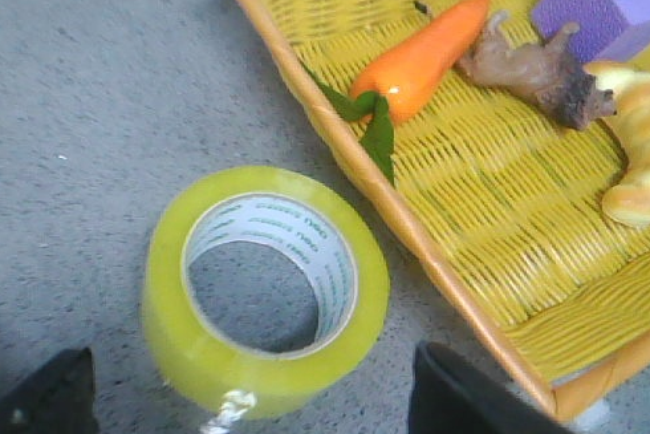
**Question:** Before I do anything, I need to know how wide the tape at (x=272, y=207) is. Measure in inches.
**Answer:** About 4.7 in.

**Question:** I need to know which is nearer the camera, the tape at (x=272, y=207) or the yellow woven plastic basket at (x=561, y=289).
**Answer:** The nearer one is the tape.

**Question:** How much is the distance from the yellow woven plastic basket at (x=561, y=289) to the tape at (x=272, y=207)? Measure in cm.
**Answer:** About 17.9 cm apart.

